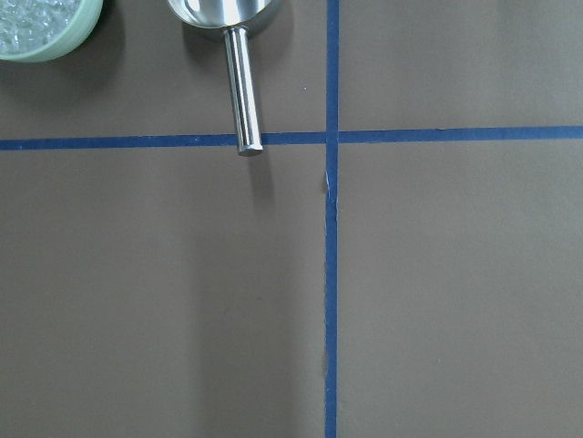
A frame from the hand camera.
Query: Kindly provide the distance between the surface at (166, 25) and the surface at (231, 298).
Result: Roughly 24.7 centimetres in a straight line.
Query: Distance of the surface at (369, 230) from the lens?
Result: Depth: 35.5 centimetres.
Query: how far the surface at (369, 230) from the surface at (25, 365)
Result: My estimate is 34.5 centimetres.
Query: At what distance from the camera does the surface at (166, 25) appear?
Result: 37.0 centimetres.
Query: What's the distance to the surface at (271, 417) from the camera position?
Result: Roughly 37.0 centimetres.
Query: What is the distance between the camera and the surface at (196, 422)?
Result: Depth: 37.8 centimetres.
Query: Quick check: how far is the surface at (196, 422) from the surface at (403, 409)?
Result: Around 18.3 centimetres.
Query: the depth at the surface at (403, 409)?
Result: 35.6 centimetres.
